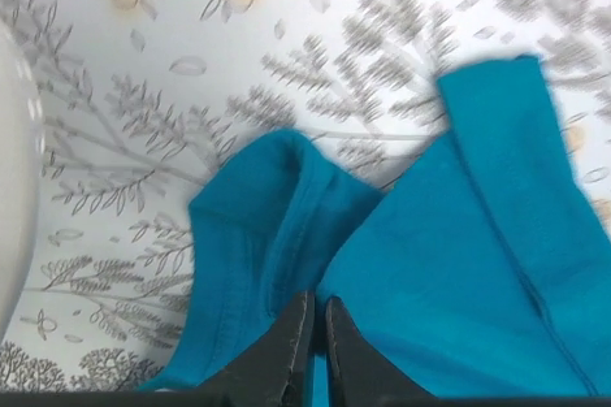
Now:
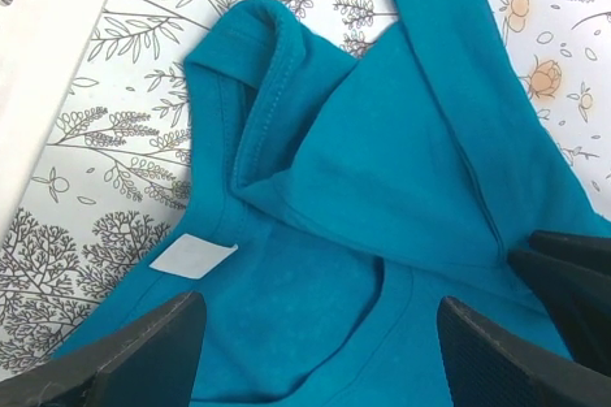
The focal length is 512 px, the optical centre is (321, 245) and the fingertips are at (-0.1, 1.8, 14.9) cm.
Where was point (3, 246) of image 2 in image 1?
out of view
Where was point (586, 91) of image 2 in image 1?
out of view
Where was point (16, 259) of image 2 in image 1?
[9, 386]
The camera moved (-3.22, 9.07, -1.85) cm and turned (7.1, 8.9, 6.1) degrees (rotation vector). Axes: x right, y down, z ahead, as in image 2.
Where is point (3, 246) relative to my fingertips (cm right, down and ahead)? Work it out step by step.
Match in image 1: out of view, so can't triangulate
Depth by eye ≈ 19.1 cm
Right of the camera = (x − centre x) × depth / focal length = (3 − 321) × 19.1 / 512 = -11.9 cm
Down from the camera = (y − centre y) × depth / focal length = (246 − 245) × 19.1 / 512 = 0.0 cm
From the fingertips = (right, down, depth) − fingertips = (-11.9, 0.0, 19.1) − (-0.1, 1.8, 14.9) = (-11.8, -1.8, 4.2) cm
Would closing now pinch that exact spot? no
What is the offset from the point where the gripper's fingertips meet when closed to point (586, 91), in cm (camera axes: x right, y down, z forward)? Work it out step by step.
Match in image 1: out of view, so can't triangulate
Depth by eye ≈ 26.5 cm
Right of the camera ≈ 13.9 cm
Down from the camera ≈ -8.0 cm
From the fingertips = (right, down, depth) − fingertips = (13.9, -8.0, 26.5) − (-0.1, 1.8, 14.9) = (14.0, -9.8, 11.6) cm
Would closing now pinch that exact spot? no
